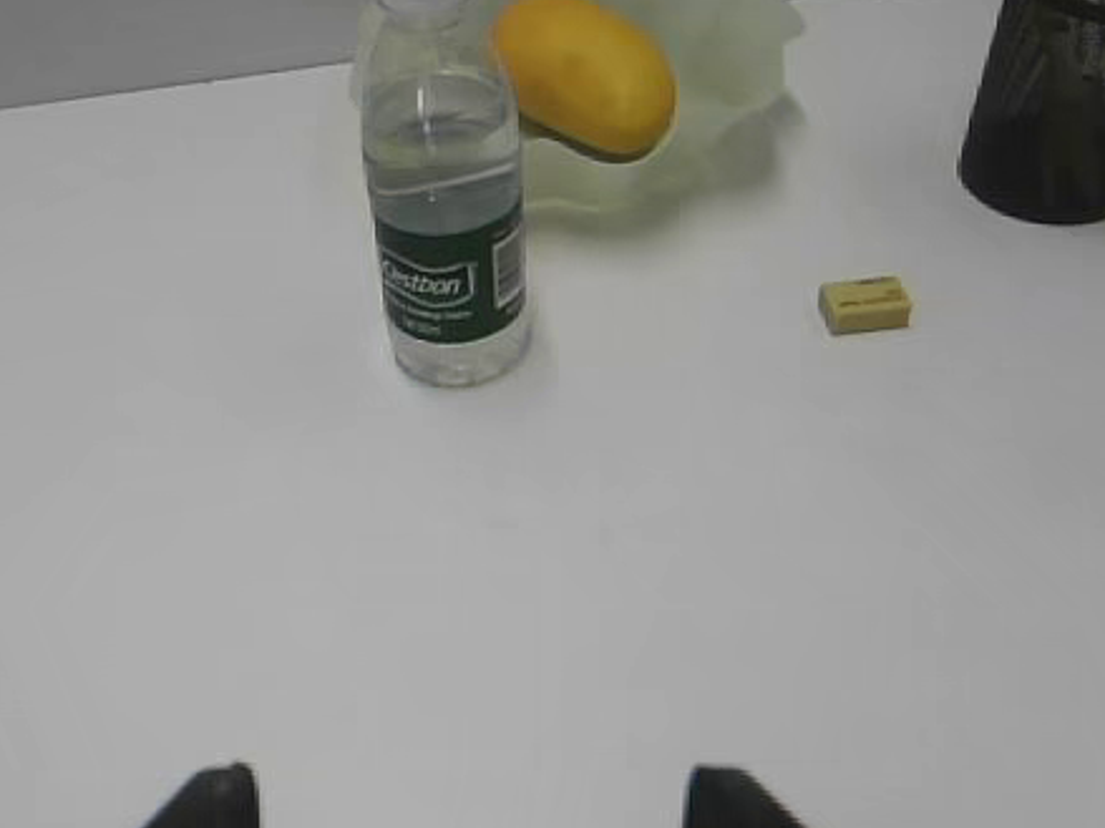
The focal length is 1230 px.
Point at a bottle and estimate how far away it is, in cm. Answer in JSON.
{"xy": [444, 205], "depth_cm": 45.0}
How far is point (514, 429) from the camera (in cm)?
49.5
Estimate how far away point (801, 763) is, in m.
0.39
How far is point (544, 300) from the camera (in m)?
0.55
